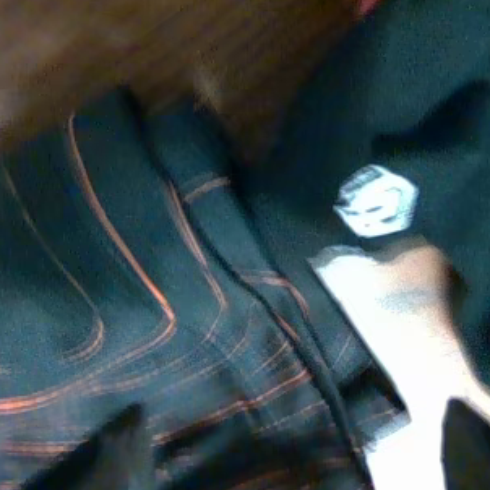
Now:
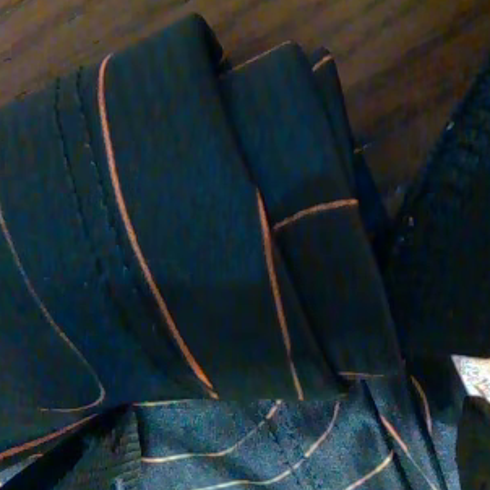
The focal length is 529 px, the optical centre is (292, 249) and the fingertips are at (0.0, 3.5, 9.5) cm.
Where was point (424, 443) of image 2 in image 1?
[307, 326]
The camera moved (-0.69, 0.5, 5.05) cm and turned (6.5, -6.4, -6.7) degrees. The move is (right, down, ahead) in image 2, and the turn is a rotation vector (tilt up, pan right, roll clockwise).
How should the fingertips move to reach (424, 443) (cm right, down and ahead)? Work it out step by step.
Same point in image 1: (307, 326)
Lens distortion: small
Without the rotation = (307, 326) rotated by (-6.5, 6.4, 6.7) degrees = (355, 394)
Shift in x = 355 - 424 = -69 px
Pixels from centre = 355 - 292 = 63 px
Depth = (focal length · move right - pixels from centre · move ahead) / shift = (529 · (-0.69) - 63 · 5.05) / (-69) = (-365.01 - 318.15) / (-69) = -683.16 / (-69) = 9.9 cm
Right of the camera = (x - centre x) · depth / focal length = (424 - 292) · 9.9 / 529 = 2.5 cm
Down from the camera = (y - centre y) · depth / focal length = (443 - 249) · 9.9 / 529 = 3.6 cm
Offset = (right, down, depth) - fingertips = (2.5, 3.6, 9.9) - (0.0, 3.5, 9.5) = (2.5, 0.1, 0.4) cm
Between the fingers? maybe
